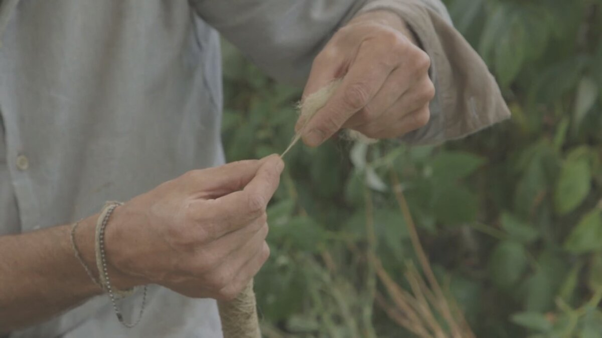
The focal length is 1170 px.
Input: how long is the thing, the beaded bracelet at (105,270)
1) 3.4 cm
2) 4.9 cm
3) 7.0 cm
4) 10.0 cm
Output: 4) 10.0 cm
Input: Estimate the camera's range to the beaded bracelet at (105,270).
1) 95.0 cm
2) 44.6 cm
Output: 1) 95.0 cm
